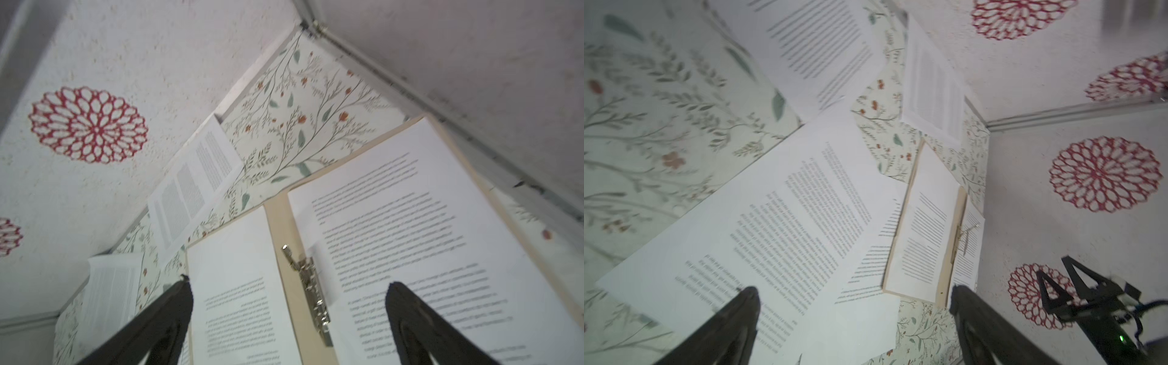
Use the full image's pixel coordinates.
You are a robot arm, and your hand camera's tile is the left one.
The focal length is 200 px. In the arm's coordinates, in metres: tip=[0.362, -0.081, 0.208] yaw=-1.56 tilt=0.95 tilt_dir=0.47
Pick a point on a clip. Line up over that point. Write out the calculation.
Clip: at (311, 294)
Spot straight below the gripper: (370, 270)
Gap right in the picture: about -0.078 m
Gap up in the picture: about -0.029 m
Picture right, in the arm's axes = (cos(yaw), sin(yaw)) = (cos(-1.56), sin(-1.56)) = (0.011, -1.000)
Picture up, in the arm's axes = (-sin(yaw), cos(yaw)) = (1.000, 0.011)
Move = gap right * picture right + gap up * picture up = -0.078 * (0.011, -1.000) + (-0.029) * (1.000, 0.011) = (-0.030, 0.078) m
New position = tip + move = (0.362, -0.081) + (-0.030, 0.078) = (0.332, -0.003) m
Length of the move = sqrt((-0.030)^2 + 0.078^2) = 0.084 m
Already lined up (within 0.02 m)? 0.084 >= 0.02, so no
